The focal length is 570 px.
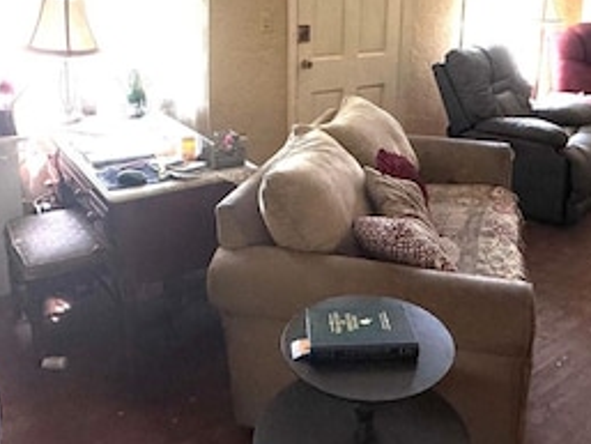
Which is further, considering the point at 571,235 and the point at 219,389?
the point at 571,235

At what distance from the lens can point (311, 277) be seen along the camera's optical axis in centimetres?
173

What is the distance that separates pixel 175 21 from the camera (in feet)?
9.80

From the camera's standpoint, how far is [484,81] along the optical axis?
11.9 feet

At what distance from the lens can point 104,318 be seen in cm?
264

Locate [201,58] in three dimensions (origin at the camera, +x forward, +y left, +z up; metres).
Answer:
(3.11, 0.51, 0.93)

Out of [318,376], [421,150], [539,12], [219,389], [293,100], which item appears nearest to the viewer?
[318,376]

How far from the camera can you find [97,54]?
8.77 ft

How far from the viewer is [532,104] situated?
3.85m

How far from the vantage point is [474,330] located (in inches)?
64.0

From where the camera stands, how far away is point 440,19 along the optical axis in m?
4.13

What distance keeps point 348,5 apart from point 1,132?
217 centimetres

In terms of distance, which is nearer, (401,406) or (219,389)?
(401,406)

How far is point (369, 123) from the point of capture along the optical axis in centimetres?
244

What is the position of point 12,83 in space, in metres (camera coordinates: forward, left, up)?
(2.67, 1.28, 0.66)

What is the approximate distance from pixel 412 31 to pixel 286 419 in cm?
322

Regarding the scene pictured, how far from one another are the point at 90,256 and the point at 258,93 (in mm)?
1554

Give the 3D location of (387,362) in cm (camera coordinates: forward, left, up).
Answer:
(137, -22, -29)

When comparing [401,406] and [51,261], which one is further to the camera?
[51,261]

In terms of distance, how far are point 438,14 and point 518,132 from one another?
1311 millimetres

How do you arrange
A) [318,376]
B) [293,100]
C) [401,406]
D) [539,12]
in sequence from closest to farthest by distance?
[318,376] < [401,406] < [293,100] < [539,12]

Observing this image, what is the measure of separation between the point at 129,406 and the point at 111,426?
0.09 meters

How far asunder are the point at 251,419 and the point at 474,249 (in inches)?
37.7
